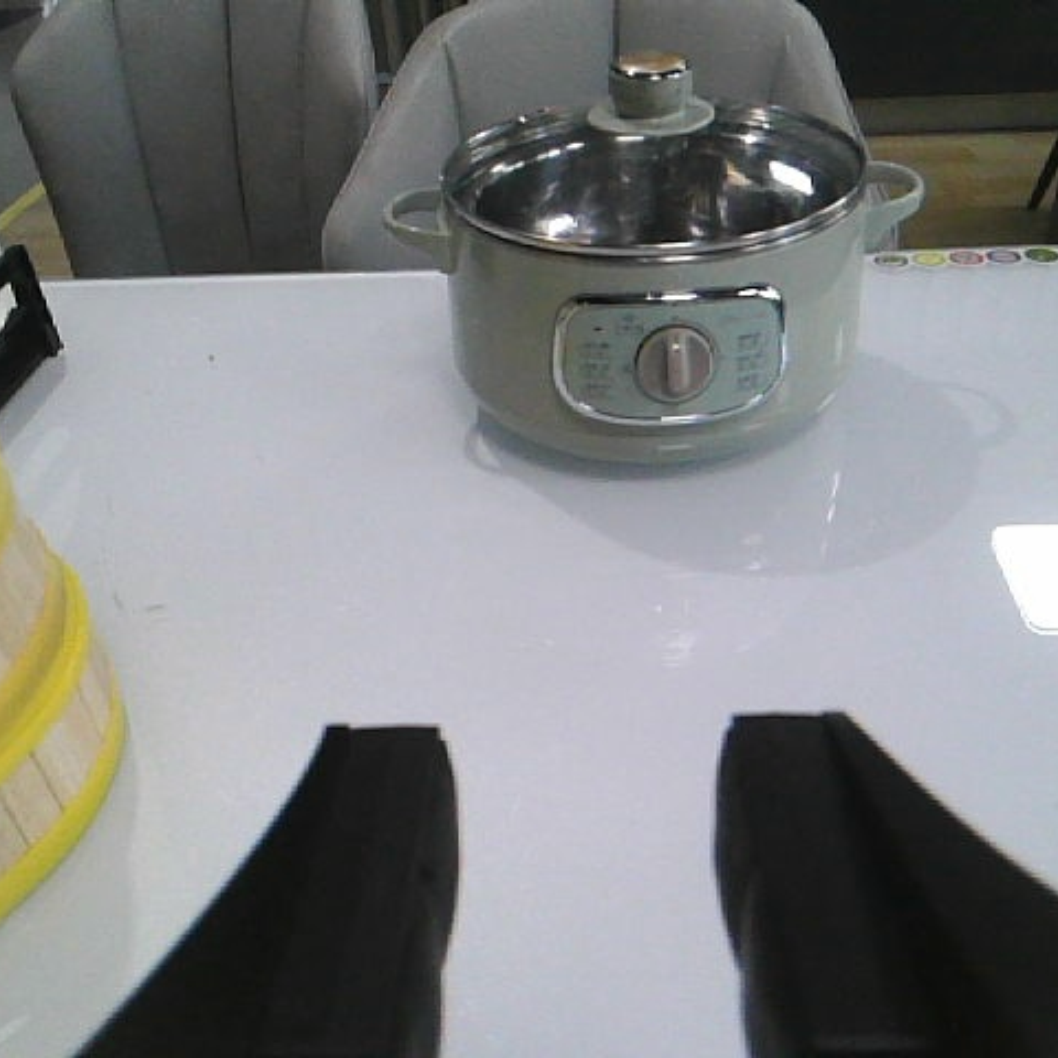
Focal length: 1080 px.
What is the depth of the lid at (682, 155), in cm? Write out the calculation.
Real size ≈ 23.7 cm
Opposite edges: (452, 155), (862, 155)
Size in the image = 862 - 452 = 410 px
Distance from the camera = focal length * real size / size in the image = 1080 * 23.7 / 410 = 62.4 cm
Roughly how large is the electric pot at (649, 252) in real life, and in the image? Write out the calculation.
Real size ≈ 25.6 cm
Opposite edges: (441, 175), (851, 358)
Size in the image = sqrt((851 - 441)^2 + (358 - 175)^2) = 449 px
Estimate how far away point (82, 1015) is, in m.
0.38
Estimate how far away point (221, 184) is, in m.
1.51
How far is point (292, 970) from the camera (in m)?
0.08
